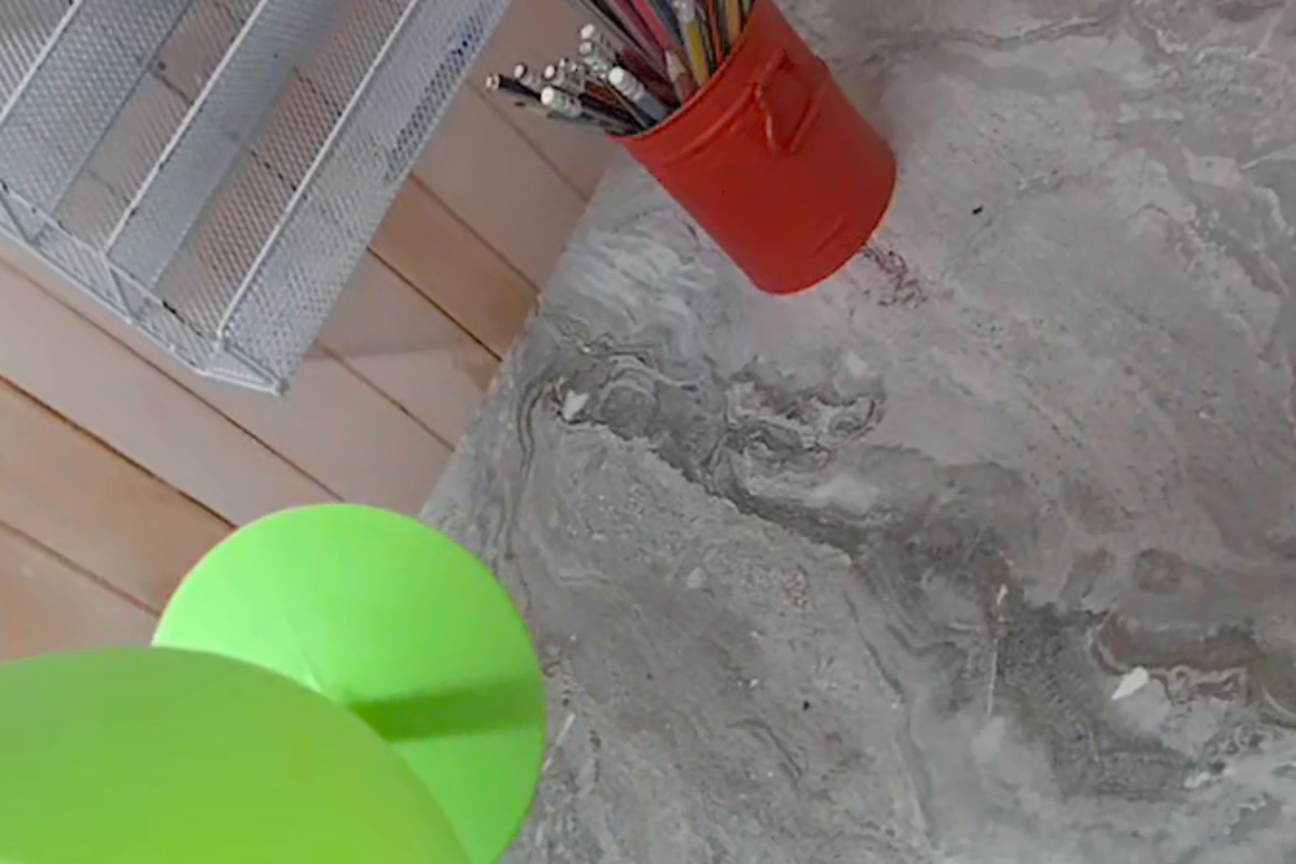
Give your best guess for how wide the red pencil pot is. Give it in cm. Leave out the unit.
10.5

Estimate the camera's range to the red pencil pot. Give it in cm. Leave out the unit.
57.9

